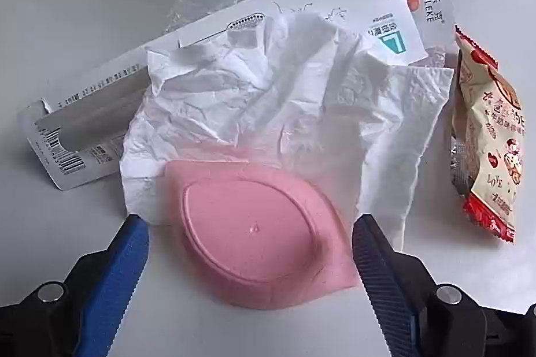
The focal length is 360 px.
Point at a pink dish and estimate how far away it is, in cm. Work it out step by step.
Location: (257, 237)
Edge pixels: (181, 240), (339, 219)
Apparent size = sqrt((339 - 181)**2 + (240 - 219)**2) = 159 px
Real size ~ 6.4 cm
Distance from the camera = focal length * real size / apparent size = 360 * 6.4 / 159 = 14.5 cm
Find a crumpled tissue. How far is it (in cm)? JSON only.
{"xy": [277, 104], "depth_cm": 14.5}
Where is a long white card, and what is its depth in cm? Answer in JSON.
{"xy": [341, 0], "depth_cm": 14.4}
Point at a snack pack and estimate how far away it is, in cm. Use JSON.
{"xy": [488, 138], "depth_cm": 13.6}
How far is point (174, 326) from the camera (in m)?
0.141
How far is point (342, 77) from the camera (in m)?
0.137
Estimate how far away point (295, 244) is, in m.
0.131
